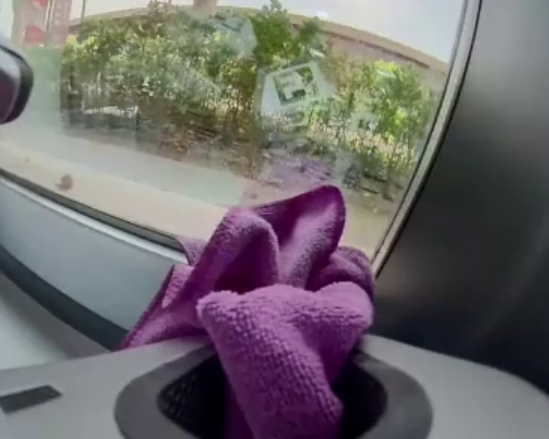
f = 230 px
Looking at this photo, what's the depth of point (236, 346)?
Answer: about 6.3 centimeters
Looking at this photo, what's the depth of point (305, 409)?
Answer: about 5.5 centimeters
Looking at this photo, what's the depth of point (284, 409)?
Answer: about 5.7 centimeters
Looking at this photo, what's the depth of point (425, 388)?
Answer: about 4.5 centimeters
Looking at this photo, what's the depth of point (266, 238)?
Answer: about 9.2 centimeters
